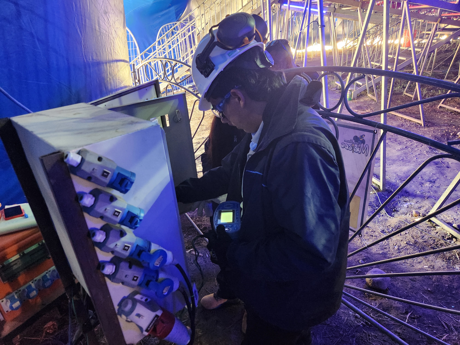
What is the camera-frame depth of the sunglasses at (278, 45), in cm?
171.0
